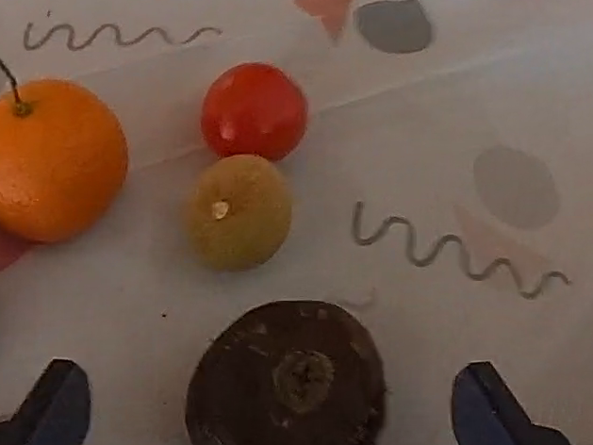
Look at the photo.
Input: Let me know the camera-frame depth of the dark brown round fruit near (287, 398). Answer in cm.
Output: It's roughly 11.2 centimetres from the lens.
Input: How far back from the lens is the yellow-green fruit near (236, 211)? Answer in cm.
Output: 13.5 centimetres, roughly.
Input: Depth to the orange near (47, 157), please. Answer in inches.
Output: About 4.9 inches.
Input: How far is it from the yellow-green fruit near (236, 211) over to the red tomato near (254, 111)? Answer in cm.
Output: Around 3.0 centimetres.
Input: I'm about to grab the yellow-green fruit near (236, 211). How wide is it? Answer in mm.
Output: About 26 millimetres across.
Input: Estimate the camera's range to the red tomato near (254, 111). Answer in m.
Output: That's 0.149 metres.
